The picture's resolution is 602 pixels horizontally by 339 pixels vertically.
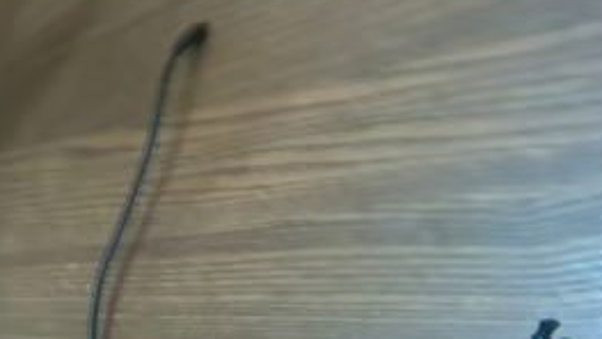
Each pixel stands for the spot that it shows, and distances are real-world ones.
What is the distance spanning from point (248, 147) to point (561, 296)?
0.537 feet

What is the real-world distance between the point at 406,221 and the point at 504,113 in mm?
62

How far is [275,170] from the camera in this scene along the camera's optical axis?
38.5cm

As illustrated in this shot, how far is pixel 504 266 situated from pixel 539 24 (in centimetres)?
10.7

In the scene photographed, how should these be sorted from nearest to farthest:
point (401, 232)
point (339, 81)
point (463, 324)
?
point (463, 324) < point (401, 232) < point (339, 81)

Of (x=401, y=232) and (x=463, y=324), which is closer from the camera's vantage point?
(x=463, y=324)

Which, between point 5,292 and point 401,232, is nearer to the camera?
point 401,232

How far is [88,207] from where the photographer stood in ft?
1.437

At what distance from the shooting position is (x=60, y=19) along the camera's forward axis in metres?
0.508

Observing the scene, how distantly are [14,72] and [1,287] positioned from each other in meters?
0.161

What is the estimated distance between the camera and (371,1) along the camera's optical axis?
0.388 m

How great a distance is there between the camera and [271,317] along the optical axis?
0.361 m

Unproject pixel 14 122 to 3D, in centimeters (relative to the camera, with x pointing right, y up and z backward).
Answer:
(-20.1, 3.2, -49.8)

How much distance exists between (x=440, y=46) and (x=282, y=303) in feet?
0.463

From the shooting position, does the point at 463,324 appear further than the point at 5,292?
No

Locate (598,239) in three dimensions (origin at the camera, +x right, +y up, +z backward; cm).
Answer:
(10.9, -2.6, -30.9)

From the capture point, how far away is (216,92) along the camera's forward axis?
1.372 feet

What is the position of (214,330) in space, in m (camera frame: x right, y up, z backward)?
(-0.044, -0.080, -0.373)

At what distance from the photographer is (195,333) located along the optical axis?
14.88 inches

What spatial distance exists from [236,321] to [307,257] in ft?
0.156

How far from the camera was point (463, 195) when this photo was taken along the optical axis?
1.106 feet

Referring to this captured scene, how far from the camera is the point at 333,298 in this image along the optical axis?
1.147 feet

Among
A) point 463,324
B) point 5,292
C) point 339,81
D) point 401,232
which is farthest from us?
point 5,292
